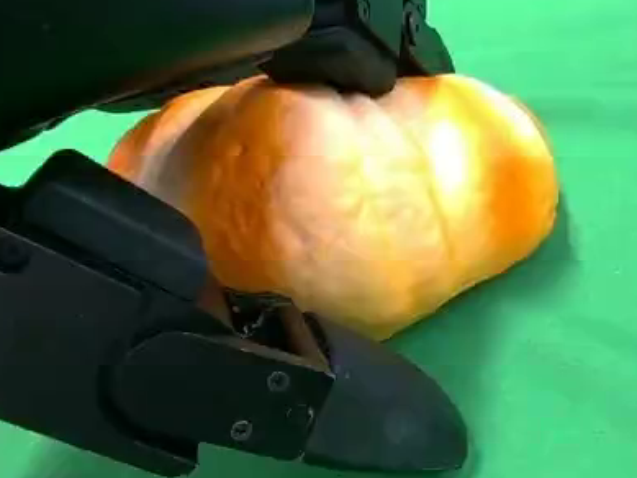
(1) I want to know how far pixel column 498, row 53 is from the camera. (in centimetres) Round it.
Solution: roughly 25 cm
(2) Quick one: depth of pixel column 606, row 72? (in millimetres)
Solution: roughly 212 mm
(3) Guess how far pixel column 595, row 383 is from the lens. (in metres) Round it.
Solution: roughly 0.12 m
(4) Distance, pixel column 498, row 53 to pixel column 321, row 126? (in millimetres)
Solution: roughly 157 mm
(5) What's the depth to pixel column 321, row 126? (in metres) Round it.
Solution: roughly 0.12 m
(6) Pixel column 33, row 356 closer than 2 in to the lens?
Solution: no
